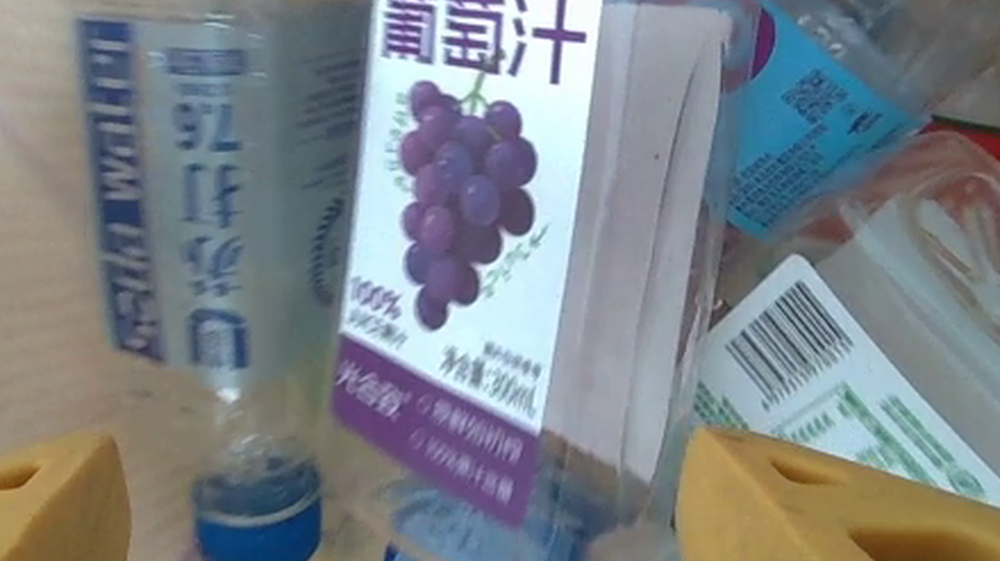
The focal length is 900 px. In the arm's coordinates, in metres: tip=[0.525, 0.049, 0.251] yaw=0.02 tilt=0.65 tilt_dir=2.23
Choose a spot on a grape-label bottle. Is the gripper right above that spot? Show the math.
Grape-label bottle: at (512, 198)
Going straight down, the gripper lands at: (543, 377)
Error right in the picture ≈ -0.003 m
Error up in the picture ≈ 0.029 m
Picture right, in the arm's axes = (cos(yaw), sin(yaw)) = (cos(0.02), sin(0.02)) = (1.000, 0.020)
Picture up, in the arm's axes = (-sin(yaw), cos(yaw)) = (-0.020, 1.000)
Move = error right × picture right + error up × picture up = -0.003 × (1.000, 0.020) + 0.029 × (-0.020, 1.000) = (-0.004, 0.029) m
New position = tip + move = (0.525, 0.049) + (-0.004, 0.029) = (0.521, 0.078) m
Length of the move = √((-0.004)² + 0.029²) = 0.029 m
Lined up (within 0.02 m)? 0.029 ≥ 0.02, so no
